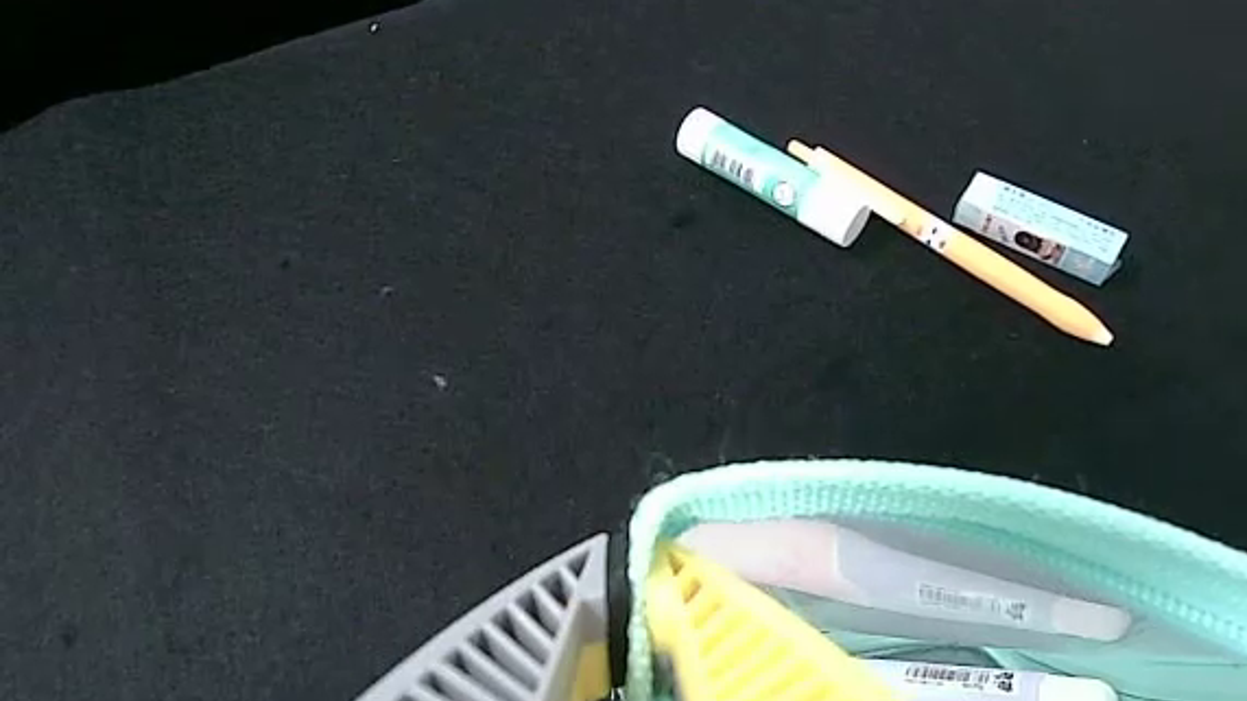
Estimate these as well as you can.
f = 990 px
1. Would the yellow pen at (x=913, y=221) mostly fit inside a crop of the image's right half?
Yes
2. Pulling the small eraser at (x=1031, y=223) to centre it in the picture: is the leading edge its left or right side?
Left
